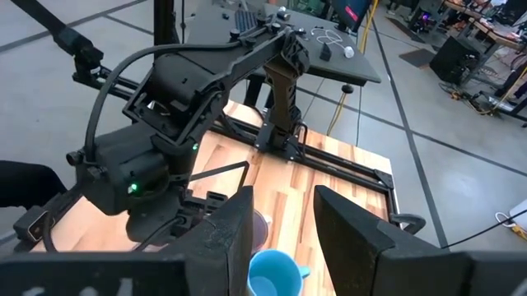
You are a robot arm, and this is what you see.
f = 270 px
Is the blue mug at pixel (272, 275) less than 70 centimetres from where the fingers end? Return a boolean.
true

